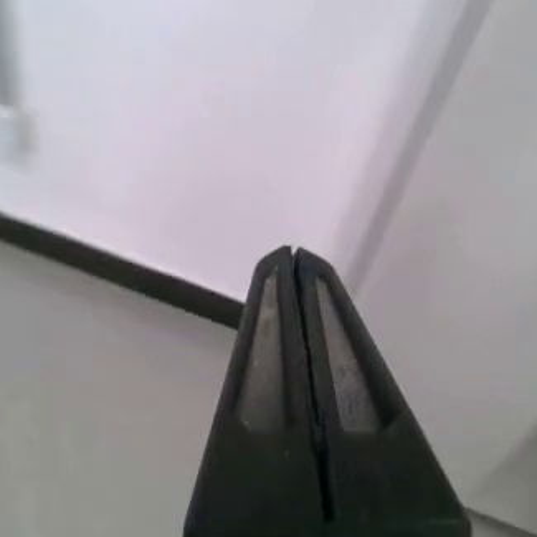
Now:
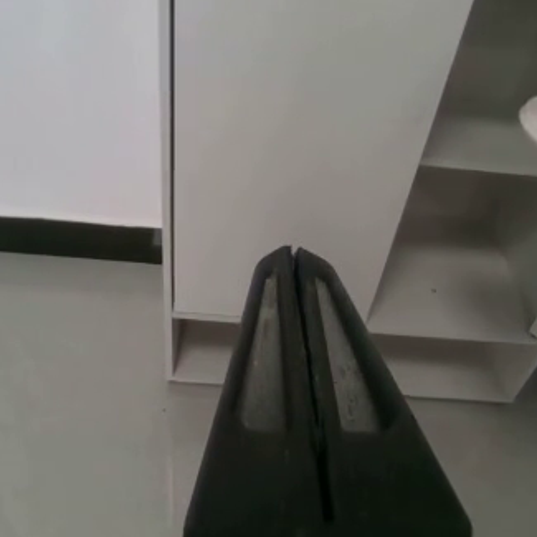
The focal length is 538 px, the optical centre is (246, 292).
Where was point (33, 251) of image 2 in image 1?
[166, 303]
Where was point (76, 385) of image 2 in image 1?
[177, 447]
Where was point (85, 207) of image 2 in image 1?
[222, 282]
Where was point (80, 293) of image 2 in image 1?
[197, 356]
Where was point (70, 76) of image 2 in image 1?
[245, 182]
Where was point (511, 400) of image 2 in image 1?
out of view
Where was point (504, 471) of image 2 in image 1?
out of view
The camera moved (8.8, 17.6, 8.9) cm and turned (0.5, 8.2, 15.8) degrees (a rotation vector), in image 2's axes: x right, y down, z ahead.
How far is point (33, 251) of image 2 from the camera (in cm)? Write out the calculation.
Same point in image 1: (166, 303)
Lens distortion: small
Corrected for the turn = (166, 303) rotated by (-0.5, -8.2, -15.8) degrees = (93, 341)
Parallax in y = 341 - 251 = 90 px
Pixels from centre = 341 - 292 = 49 px
Depth = (focal length * move down - pixels from centre * move ahead) / parallax = (538 * 17.6 - 49 * 8.9) / 90 = (9468.8 - 436.1) / 90 = 9032.7 / 90 = 100.4 cm
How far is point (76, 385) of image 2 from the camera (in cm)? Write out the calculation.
Same point in image 1: (177, 447)
Lens distortion: small
Corrected for the turn = (177, 447) rotated by (-0.5, -8.2, -15.8) degrees = (145, 480)
Parallax in y = 480 - 385 = 95 px
Pixels from centre = 480 - 292 = 188 px
Depth = (focal length * move down - pixels from centre * move ahead) / parallax = (538 * 17.6 - 188 * 8.9) / 95 = (9468.8 - 1673.2) / 95 = 7795.6 / 95 = 82.1 cm
